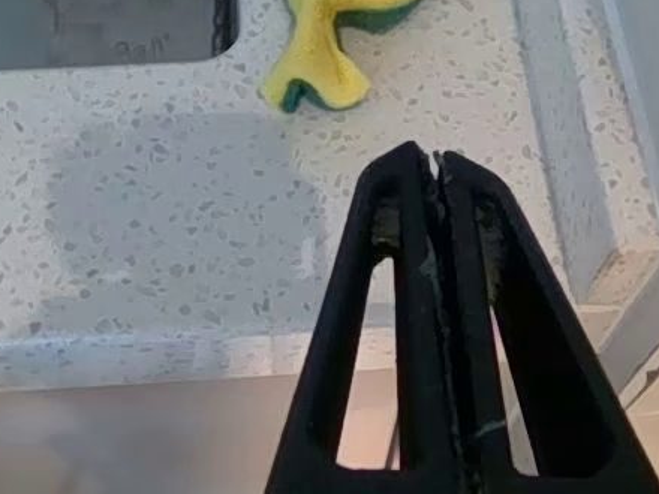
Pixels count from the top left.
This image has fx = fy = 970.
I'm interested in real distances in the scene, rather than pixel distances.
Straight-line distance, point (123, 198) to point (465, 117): 117 mm.
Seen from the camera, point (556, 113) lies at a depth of 305 mm.
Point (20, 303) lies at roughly 292 mm from the camera.
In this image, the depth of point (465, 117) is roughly 328 mm.
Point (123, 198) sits 309 mm from the camera.
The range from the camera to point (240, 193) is 312 mm.
